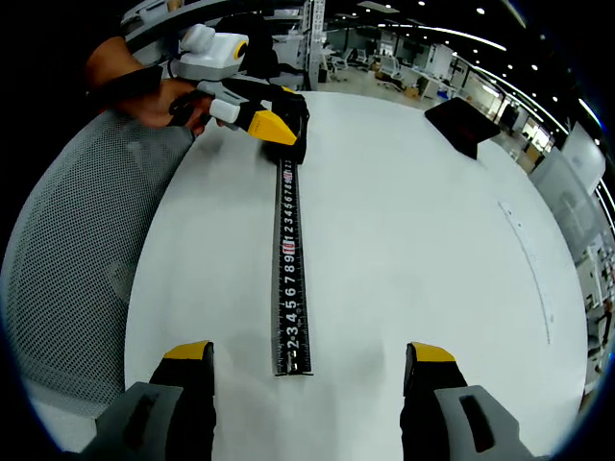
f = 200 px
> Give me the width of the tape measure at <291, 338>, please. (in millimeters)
23 millimeters
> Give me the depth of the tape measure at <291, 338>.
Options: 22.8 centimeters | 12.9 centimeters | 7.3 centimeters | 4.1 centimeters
12.9 centimeters
